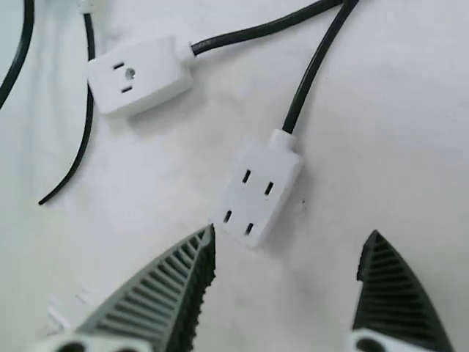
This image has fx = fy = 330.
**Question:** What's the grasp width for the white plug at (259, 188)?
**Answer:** 2.9 centimeters.

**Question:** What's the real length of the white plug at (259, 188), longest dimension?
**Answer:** 6.0 centimeters.

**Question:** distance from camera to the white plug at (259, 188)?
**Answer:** 16.5 centimeters.

